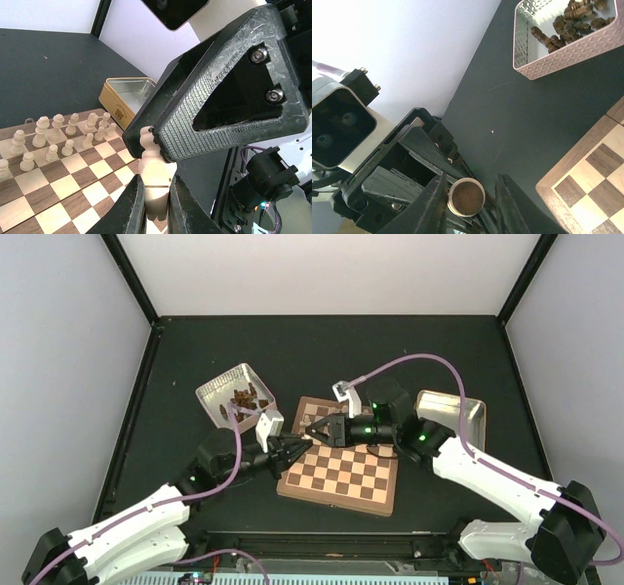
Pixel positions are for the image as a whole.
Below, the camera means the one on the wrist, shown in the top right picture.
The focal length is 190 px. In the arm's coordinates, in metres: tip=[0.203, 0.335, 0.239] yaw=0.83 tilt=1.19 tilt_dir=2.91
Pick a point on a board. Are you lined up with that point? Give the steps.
Board: at (592, 190)
Going straight down, the gripper lands at: (471, 183)
Error right in the picture ~ -0.019 m, after correcting for the viewing angle (in raw pixels, the point is right of the landing spot)
Error up in the picture ~ 0.016 m, after correcting for the viewing angle (in raw pixels, the point is below the landing spot)
Picture right, in the arm's axes = (cos(yaw), sin(yaw)) = (cos(0.83), sin(0.83)) = (0.675, 0.738)
Picture up, in the arm's axes = (-sin(yaw), cos(yaw)) = (-0.738, 0.675)
Move = error right * picture right + error up * picture up = -0.019 * (0.675, 0.738) + 0.016 * (-0.738, 0.675) = (-0.025, -0.003) m
Target = tip + move = (0.203, 0.335) + (-0.025, -0.003) = (0.178, 0.332) m
Distance to move = sqrt((-0.025)**2 + (-0.003)**2) = 0.025 m
Lined up (within 0.02 m)? 0.025 >= 0.02, so no
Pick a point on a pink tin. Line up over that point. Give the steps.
Pink tin: at (565, 56)
Going straight down, the gripper lands at: (471, 183)
Error right in the picture ~ 0.002 m
Error up in the picture ~ 0.219 m
Picture right, in the arm's axes = (cos(yaw), sin(yaw)) = (cos(0.83), sin(0.83)) = (0.675, 0.738)
Picture up, in the arm's axes = (-sin(yaw), cos(yaw)) = (-0.738, 0.675)
Move = error right * picture right + error up * picture up = 0.002 * (0.675, 0.738) + 0.219 * (-0.738, 0.675) = (-0.160, 0.149) m
Target = tip + move = (0.203, 0.335) + (-0.160, 0.149) = (0.043, 0.484) m
Distance to move = sqrt((-0.160)**2 + 0.149**2) = 0.219 m
Lined up before moving (within 0.02 m)? 0.219 >= 0.02, so no
